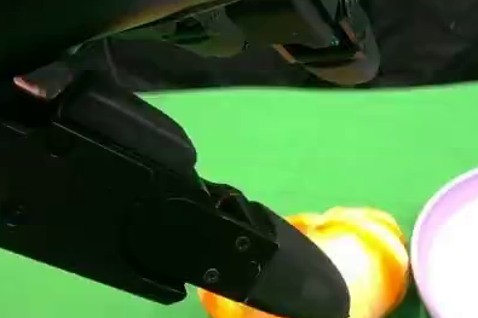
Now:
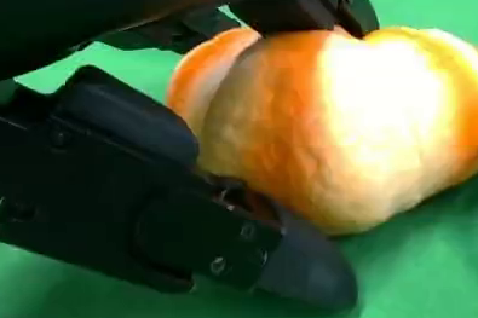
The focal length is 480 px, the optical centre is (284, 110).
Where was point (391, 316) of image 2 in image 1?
out of view
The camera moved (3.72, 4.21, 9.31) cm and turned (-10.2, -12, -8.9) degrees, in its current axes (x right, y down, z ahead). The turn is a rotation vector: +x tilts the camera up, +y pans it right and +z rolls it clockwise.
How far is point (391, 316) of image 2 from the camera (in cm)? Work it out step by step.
Same point in image 1: out of view, so can't triangulate
Estimated depth ≈ 10.8 cm
